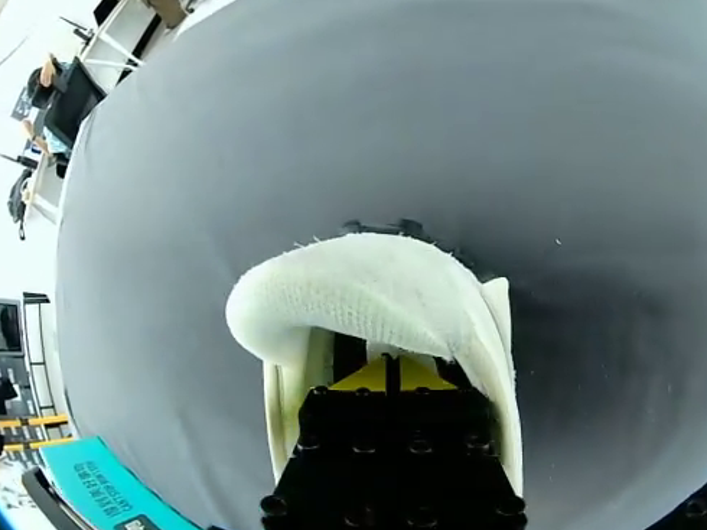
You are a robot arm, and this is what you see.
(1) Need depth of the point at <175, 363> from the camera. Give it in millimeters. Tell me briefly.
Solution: The range from the camera to the point at <175, 363> is 224 mm.
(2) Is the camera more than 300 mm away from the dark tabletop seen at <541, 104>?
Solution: No
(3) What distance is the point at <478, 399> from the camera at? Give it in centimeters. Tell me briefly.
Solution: In this image, the depth of the point at <478, 399> is roughly 7 cm.
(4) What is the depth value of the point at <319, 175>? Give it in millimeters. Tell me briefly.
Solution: Seen from the camera, the point at <319, 175> lies at a depth of 184 mm.
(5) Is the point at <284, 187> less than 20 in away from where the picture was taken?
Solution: Yes
